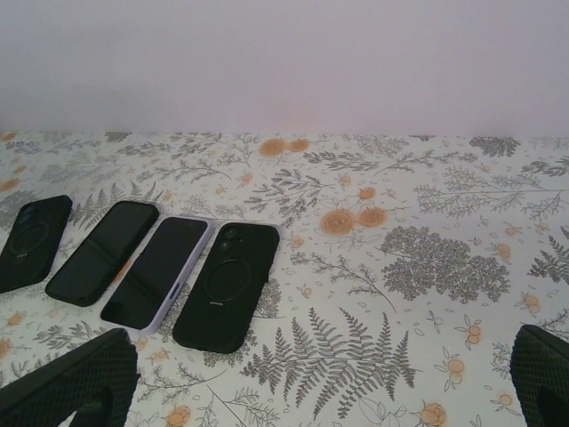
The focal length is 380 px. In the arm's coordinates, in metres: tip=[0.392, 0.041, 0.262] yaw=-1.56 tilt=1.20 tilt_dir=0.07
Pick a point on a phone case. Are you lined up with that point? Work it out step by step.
Phone case: pixel (83, 298)
Where the gripper would land if lowered vertically: below the image
Offset right in the image ≈ -0.319 m
Offset up in the image ≈ 0.181 m
Image right, in the arm's axes = (cos(yaw), sin(yaw)) = (cos(-1.56), sin(-1.56)) = (0.011, -1.000)
Image up, in the arm's axes = (-sin(yaw), cos(yaw)) = (1.000, 0.011)
Move = offset right × image right + offset up × image up = -0.319 × (0.011, -1.000) + 0.181 × (1.000, 0.011) = (0.177, 0.321) m
New position = tip + move = (0.392, 0.041) + (0.177, 0.321) = (0.569, 0.362) m
Distance to move = √(0.177² + 0.321²) = 0.367 m
Lined up (within 0.02 m)? 0.367 ≥ 0.02, so no
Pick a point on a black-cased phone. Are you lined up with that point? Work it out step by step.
Black-cased phone: pixel (211, 326)
Where the gripper would land if lowered vertically: below the image
Offset right in the image ≈ -0.156 m
Offset up in the image ≈ 0.137 m
Image right, in the arm's axes = (cos(yaw), sin(yaw)) = (cos(-1.56), sin(-1.56)) = (0.011, -1.000)
Image up, in the arm's axes = (-sin(yaw), cos(yaw)) = (1.000, 0.011)
Move = offset right × image right + offset up × image up = -0.156 × (0.011, -1.000) + 0.137 × (1.000, 0.011) = (0.135, 0.158) m
New position = tip + move = (0.392, 0.041) + (0.135, 0.158) = (0.527, 0.199) m
Distance to move = √(0.135² + 0.158²) = 0.208 m
Lined up (within 0.02 m)? 0.208 ≥ 0.02, so no
